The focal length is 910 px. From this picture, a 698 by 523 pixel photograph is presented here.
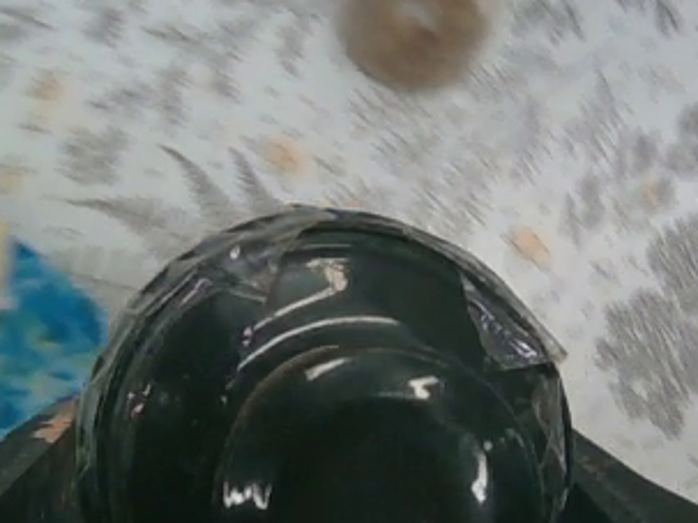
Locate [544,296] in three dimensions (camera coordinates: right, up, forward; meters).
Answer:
(0.080, -0.014, 0.372)

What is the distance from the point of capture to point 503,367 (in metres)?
0.11

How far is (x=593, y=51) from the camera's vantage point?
1.343 feet

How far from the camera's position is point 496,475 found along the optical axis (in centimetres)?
9.9

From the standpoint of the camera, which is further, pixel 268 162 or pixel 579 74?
pixel 579 74

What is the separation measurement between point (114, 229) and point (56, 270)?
0.096 ft

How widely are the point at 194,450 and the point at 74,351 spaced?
239mm

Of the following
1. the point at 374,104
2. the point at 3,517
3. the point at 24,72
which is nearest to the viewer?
the point at 3,517

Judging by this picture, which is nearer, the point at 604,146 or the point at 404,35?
the point at 404,35

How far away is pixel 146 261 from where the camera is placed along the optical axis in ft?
1.13

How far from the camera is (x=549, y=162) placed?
39.0cm

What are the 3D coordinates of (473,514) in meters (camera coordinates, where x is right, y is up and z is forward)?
(0.014, -0.028, 0.098)

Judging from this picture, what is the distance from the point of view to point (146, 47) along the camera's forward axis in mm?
369

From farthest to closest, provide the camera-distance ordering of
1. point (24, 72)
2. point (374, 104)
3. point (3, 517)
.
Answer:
point (374, 104), point (24, 72), point (3, 517)

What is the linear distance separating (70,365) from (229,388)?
9.44 inches

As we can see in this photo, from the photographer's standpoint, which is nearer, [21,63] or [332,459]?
[332,459]

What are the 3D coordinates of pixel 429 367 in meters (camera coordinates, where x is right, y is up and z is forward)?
(0.009, -0.012, 0.100)

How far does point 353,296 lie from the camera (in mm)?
108

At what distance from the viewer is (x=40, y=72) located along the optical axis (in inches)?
14.08

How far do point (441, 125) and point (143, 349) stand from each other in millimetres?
292

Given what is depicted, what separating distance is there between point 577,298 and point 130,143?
0.19 meters

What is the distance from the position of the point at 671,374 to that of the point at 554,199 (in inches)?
3.41

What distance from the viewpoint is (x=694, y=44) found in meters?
0.42
